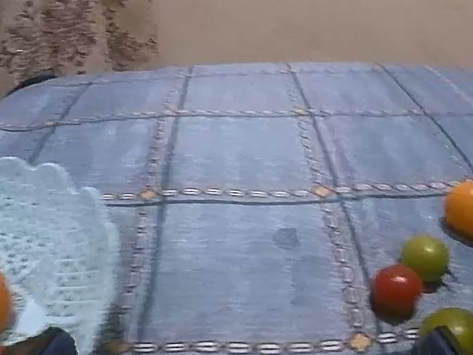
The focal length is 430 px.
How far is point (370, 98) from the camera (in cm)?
44.3
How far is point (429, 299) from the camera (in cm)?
23.3
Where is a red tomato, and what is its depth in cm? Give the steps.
Pixel: (397, 285)
Edges: (386, 310), (407, 266)
Apparent size = sqrt((407 - 386)^2 + (310 - 266)^2) = 49 px
Real size: about 2.6 cm
Distance from the camera = focal length * real size / apparent size = 430 * 2.6 / 49 = 22.8 cm
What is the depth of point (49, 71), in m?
0.561
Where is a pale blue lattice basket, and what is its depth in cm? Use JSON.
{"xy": [22, 219], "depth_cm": 25.2}
